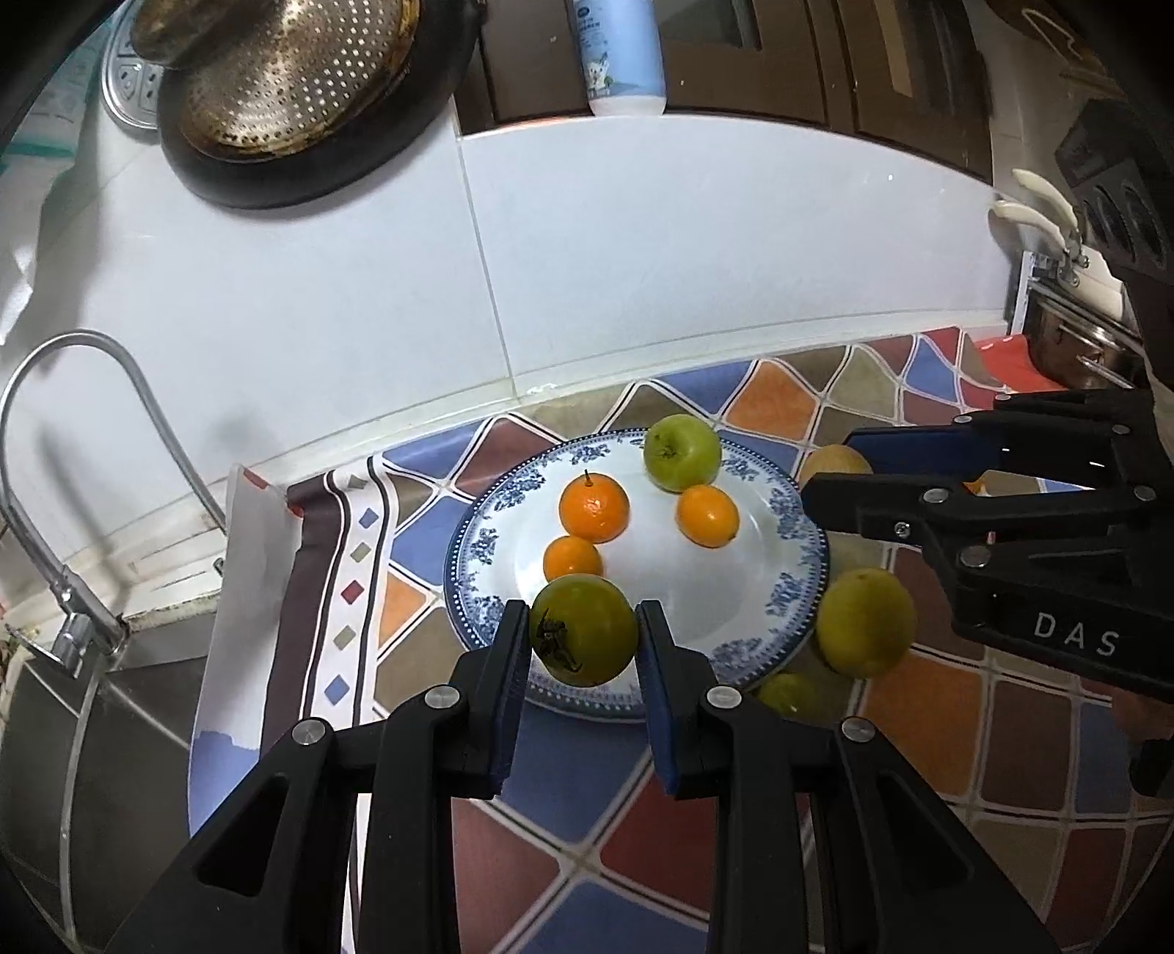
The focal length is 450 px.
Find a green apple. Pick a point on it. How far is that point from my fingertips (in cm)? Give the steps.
Where the fingertips would meet: at (580, 616), depth ≈ 13.1 cm
Green apple: at (682, 452), depth ≈ 26.4 cm
Ahead = object depth − fingertip depth = 26.4 − 13.1 = 13.3 cm
Right of the fingertips ≈ 6.1 cm
Down from the fingertips ≈ -6.3 cm
Distance = √(ahead² + right² + down²) = √(13.3² + 6.1² + (-6.3)²) = 15.9 cm
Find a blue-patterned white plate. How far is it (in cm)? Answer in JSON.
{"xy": [743, 601], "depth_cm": 21.6}
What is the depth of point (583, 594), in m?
0.108
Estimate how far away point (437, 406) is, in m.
0.329
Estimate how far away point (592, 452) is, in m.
0.326
